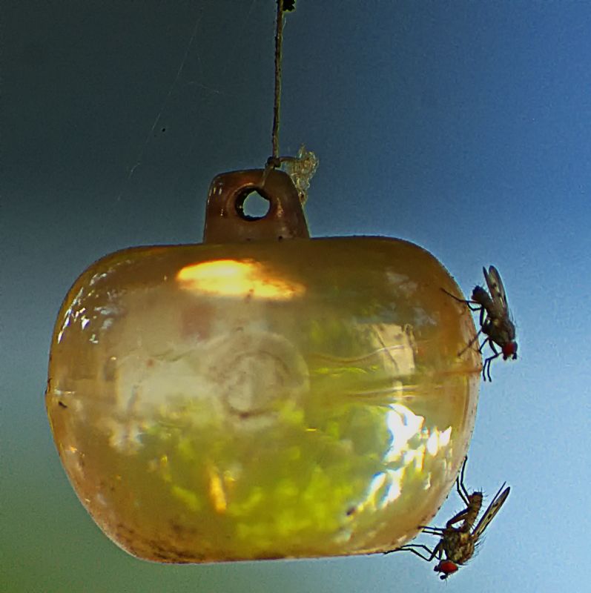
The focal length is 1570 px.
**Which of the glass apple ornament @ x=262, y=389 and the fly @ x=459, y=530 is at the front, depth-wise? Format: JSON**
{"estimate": "glass apple ornament"}

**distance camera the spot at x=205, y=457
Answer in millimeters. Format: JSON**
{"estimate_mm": 96}

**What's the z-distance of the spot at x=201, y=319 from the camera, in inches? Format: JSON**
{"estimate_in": 3.8}

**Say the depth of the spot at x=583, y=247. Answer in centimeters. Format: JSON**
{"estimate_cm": 17.1}

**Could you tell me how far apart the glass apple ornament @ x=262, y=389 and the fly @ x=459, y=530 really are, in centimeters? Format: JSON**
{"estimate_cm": 3.4}

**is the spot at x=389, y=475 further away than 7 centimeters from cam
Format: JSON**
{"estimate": true}

